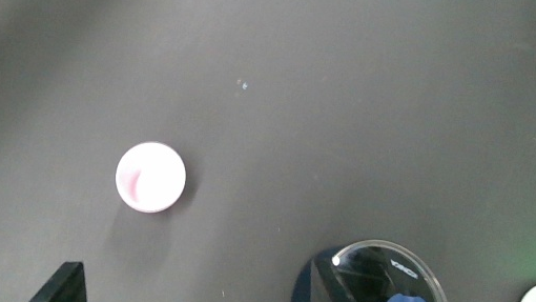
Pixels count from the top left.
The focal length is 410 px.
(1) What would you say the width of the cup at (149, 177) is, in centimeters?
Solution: 7.9
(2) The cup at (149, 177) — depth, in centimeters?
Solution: 49.8
